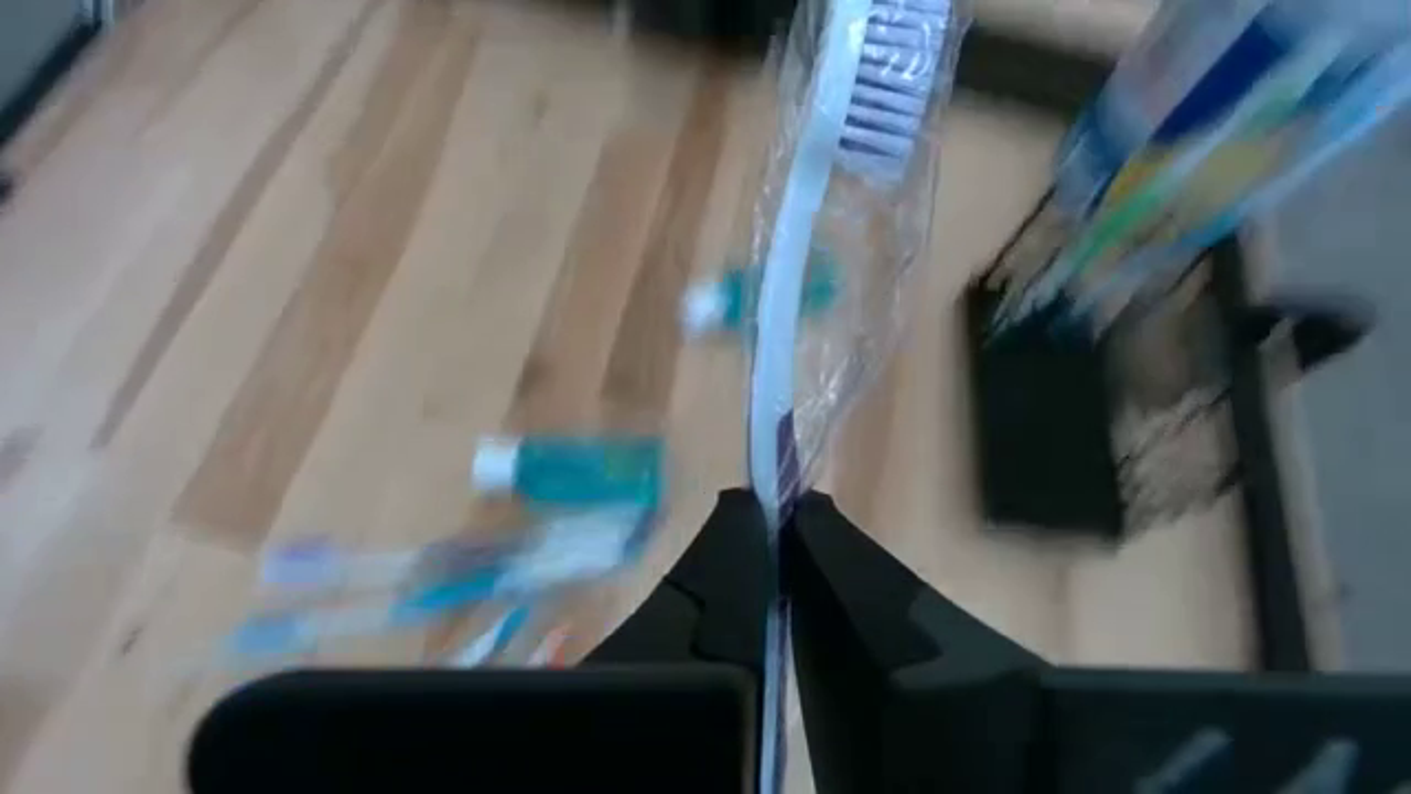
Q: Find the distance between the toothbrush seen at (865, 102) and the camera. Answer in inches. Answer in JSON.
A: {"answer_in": 4}
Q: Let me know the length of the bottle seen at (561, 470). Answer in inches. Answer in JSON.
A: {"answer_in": 4}
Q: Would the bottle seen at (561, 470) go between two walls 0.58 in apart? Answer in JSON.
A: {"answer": false}
